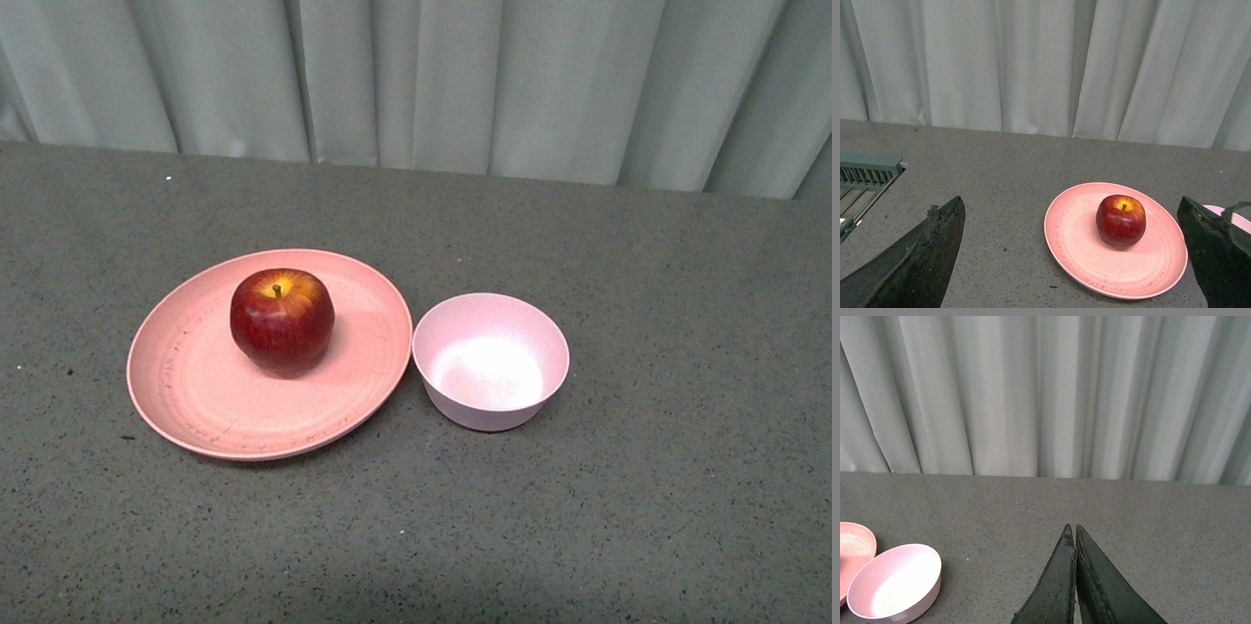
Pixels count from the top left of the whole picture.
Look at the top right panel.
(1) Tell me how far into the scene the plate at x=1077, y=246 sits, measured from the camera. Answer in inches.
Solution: That's 16.3 inches.
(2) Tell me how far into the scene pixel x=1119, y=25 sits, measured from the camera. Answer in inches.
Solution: That's 22.5 inches.
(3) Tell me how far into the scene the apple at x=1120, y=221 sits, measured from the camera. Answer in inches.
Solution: That's 14.9 inches.
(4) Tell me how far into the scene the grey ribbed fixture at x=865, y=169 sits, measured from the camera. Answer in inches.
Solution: That's 23.7 inches.
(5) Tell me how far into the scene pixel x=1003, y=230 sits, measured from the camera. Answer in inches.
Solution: That's 17.6 inches.
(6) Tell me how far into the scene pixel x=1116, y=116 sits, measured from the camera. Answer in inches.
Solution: That's 27.7 inches.
